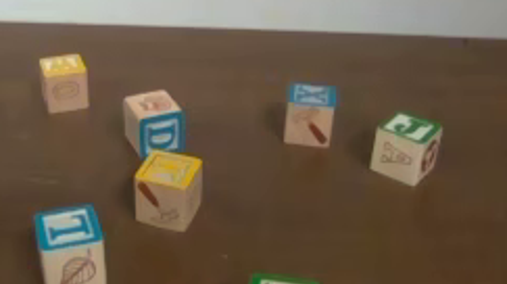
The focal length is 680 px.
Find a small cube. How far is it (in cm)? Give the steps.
Location: (407, 134)
Edge pixels: (396, 180), (414, 118)
Size in the image = sqrt((414 - 396)**2 + (180 - 118)**2) = 65 px
Real size ~ 4.0 cm
Distance from the camera = focal length * real size / size in the image = 680 * 4.0 / 65 = 41.8 cm
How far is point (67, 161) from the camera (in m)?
0.44
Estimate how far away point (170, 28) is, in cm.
62.8
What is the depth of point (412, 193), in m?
0.41
